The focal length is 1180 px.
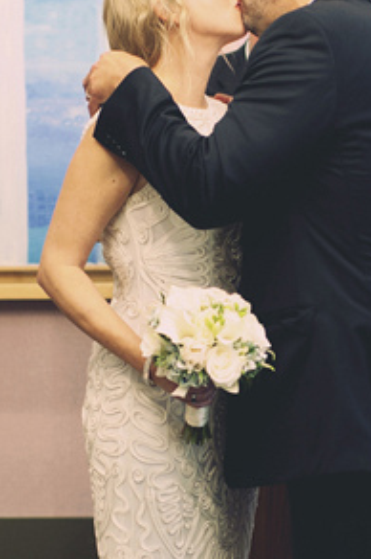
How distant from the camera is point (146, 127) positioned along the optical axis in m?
1.88

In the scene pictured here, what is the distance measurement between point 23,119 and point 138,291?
2020 millimetres

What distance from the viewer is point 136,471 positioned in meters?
1.96

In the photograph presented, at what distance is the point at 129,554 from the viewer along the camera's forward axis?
6.40 ft

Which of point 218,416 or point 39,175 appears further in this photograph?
point 39,175

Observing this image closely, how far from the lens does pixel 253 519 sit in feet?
7.45

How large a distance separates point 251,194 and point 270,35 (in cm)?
25

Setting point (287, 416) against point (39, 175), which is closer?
point (287, 416)

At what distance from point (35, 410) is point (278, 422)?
2.24 meters

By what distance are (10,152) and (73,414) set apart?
0.88 metres

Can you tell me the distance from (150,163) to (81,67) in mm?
2114

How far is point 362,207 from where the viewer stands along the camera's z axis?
1833 mm

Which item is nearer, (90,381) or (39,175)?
(90,381)

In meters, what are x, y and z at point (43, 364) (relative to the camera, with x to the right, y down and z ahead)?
(-0.47, 0.28, 3.96)

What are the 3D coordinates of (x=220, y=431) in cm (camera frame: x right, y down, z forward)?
(6, 26, 205)

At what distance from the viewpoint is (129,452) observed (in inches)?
77.4

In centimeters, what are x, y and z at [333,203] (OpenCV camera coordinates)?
(23, -12, 184)

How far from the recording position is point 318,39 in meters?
1.81

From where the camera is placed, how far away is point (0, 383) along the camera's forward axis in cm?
398

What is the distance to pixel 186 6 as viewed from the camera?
207 cm

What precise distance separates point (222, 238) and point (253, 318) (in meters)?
0.30
